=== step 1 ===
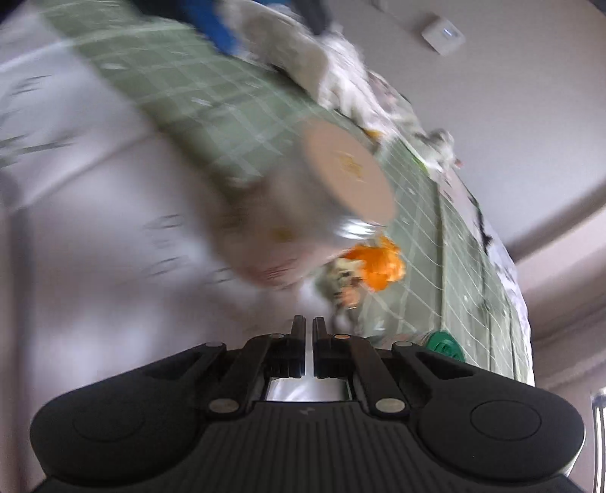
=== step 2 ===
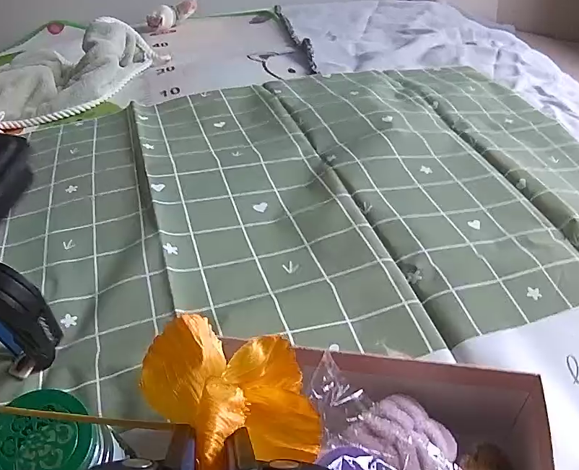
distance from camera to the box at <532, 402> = 277 mm
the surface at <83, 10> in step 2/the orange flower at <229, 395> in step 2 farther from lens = the surface at <83, 10> in step 2
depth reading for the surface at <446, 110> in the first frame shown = 1065 mm
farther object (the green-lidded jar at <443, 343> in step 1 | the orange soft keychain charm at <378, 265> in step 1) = the orange soft keychain charm
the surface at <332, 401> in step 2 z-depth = 289 mm
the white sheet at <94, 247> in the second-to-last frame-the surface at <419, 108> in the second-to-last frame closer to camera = the white sheet at <94, 247> in the second-to-last frame
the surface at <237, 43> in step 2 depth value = 969 mm
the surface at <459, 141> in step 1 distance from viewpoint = 1120 mm
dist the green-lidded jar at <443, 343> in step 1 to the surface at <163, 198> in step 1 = 210 mm
